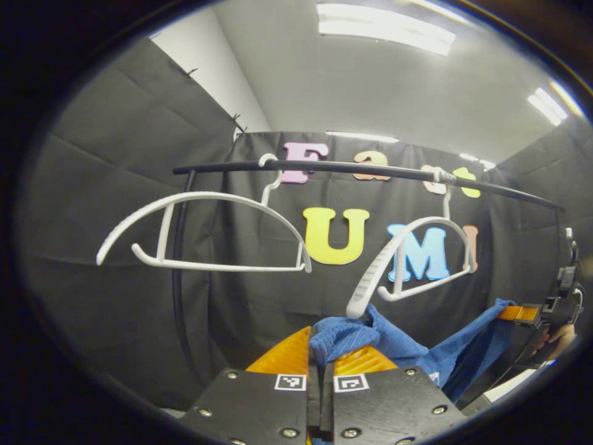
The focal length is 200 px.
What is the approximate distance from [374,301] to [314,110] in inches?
101.87

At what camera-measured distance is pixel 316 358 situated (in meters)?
0.09

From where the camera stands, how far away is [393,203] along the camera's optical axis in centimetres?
98.3

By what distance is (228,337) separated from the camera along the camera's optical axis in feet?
2.71

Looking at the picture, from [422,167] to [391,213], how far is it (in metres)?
0.44

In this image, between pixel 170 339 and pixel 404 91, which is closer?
pixel 170 339

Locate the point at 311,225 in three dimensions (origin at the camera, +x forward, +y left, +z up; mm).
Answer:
(999, -77, -20)

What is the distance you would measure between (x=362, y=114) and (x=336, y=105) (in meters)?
0.36

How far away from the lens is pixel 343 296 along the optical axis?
815mm

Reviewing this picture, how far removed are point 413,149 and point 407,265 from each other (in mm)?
880

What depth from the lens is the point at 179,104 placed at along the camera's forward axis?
774 millimetres

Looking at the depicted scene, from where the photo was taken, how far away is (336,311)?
2.579 ft

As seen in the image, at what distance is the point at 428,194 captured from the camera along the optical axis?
940 millimetres

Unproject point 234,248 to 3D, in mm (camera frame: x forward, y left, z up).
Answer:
(987, 326, -153)

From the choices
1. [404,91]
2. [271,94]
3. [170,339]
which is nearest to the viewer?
[170,339]

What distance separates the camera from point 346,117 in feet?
7.40

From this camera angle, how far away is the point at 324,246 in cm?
95.1

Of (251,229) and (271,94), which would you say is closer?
(251,229)

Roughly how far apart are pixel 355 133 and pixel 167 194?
2.65 m

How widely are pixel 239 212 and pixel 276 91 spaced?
6.687 ft

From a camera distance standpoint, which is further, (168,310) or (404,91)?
(404,91)

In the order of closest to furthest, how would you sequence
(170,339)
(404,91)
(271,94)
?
(170,339) → (404,91) → (271,94)

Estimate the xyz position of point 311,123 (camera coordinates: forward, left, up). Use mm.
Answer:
(2537, -187, 1640)
